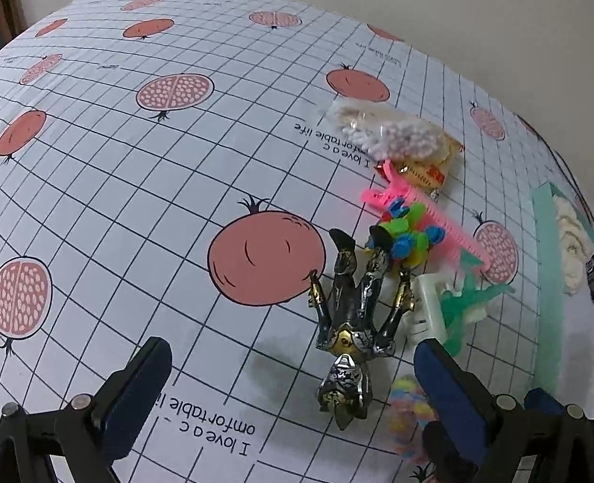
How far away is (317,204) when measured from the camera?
200 mm

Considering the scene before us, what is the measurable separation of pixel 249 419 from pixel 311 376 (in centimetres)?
4.3

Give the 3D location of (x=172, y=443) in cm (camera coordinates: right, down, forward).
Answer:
(-6.8, 11.0, 12.0)

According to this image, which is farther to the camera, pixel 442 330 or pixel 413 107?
pixel 413 107

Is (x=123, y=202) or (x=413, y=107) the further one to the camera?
(x=413, y=107)

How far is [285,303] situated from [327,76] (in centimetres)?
24.2

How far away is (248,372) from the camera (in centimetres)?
14.6

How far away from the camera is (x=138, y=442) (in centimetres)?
11.5

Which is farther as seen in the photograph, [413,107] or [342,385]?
[413,107]

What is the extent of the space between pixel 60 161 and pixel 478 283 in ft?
1.187

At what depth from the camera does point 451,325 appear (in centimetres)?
14.8

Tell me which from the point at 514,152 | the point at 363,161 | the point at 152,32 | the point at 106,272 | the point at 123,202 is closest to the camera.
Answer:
the point at 106,272

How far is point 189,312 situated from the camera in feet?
0.504

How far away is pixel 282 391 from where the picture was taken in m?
0.145

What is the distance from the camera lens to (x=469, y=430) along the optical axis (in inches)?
2.31

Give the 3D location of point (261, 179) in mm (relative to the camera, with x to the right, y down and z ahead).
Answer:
(-24, -44, 200)

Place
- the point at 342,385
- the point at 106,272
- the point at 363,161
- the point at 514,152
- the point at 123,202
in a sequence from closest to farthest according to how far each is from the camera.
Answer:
1. the point at 342,385
2. the point at 106,272
3. the point at 123,202
4. the point at 363,161
5. the point at 514,152

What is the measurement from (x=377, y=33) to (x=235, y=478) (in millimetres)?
543

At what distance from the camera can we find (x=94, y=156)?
0.603 ft

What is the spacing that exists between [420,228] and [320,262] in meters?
0.067

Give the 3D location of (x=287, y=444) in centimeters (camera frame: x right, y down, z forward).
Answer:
(-0.5, 11.2, 13.2)

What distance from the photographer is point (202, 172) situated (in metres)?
0.194

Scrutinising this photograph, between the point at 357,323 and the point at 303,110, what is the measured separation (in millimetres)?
189
